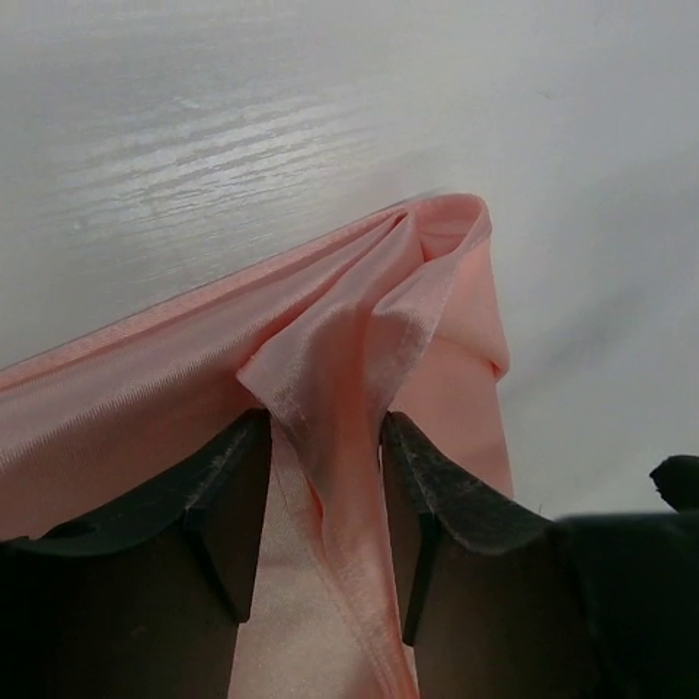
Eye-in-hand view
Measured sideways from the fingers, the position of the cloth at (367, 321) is 0.012 m to the right.
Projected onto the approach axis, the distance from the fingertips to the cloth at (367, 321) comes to 0.030 m.
